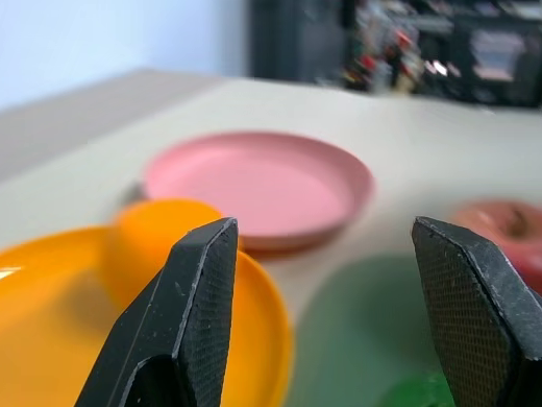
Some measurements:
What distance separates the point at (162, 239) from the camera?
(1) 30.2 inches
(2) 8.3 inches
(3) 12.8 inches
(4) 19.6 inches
2
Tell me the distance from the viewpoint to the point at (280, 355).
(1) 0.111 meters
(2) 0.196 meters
2
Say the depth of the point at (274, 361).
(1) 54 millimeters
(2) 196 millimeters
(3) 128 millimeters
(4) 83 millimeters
2
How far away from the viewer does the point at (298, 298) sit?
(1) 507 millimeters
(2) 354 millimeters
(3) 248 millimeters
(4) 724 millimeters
3
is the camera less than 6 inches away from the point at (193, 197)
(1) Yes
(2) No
2
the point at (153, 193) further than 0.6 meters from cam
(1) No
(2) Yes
1
